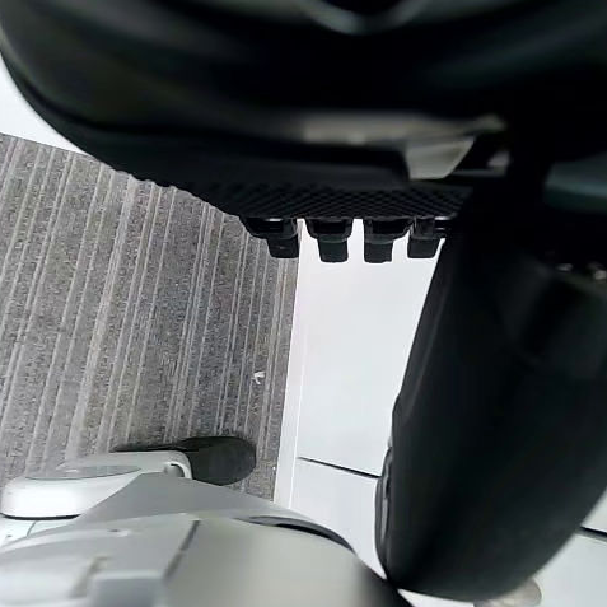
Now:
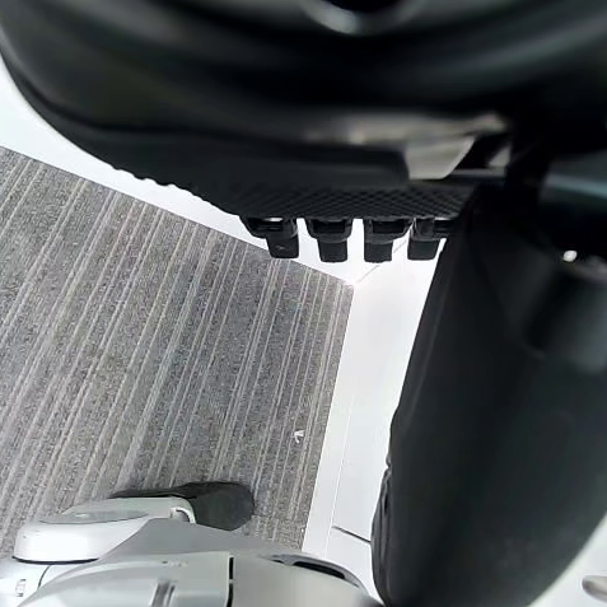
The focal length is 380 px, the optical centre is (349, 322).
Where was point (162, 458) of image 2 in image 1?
[113, 414]
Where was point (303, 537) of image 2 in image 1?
[275, 475]
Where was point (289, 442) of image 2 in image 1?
[249, 384]
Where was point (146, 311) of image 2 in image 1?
[71, 264]
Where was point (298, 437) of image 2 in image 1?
[258, 378]
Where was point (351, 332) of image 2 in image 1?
[303, 265]
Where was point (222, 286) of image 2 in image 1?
[153, 231]
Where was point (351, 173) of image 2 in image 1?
on the gripper
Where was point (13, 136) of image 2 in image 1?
out of view
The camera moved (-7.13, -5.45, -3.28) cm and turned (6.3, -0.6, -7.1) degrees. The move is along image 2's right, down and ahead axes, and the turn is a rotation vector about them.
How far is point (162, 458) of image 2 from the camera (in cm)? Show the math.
Same point in image 1: (113, 414)
Lens distortion: small
With the camera's turn undone = (113, 414) rotated by (-6.3, 0.6, 7.1) degrees = (99, 428)
Shift in x = 99 - 162 = -63 px
Pixels from centre = 99 - 349 = -250 px
Depth = (focal length · move right - pixels from centre · move ahead) / shift = (380 · (-7.13) - (-250) · (-3.28)) / (-63) = (-2709.4 - 820) / (-63) = -3529.4 / (-63) = 56.0 cm
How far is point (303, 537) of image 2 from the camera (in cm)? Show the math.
Same point in image 1: (275, 475)
Lens distortion: small
With the camera's turn undone = (275, 475) rotated by (-6.3, 0.6, 7.1) degrees = (254, 515)
Shift in x = 254 - 303 = -49 px
Pixels from centre = 254 - 349 = -95 px
Depth = (focal length · move right - pixels from centre · move ahead) / shift = (380 · (-7.13) - (-95) · (-3.28)) / (-49) = (-2709.4 - 311.6) / (-49) = -3021 / (-49) = 61.7 cm
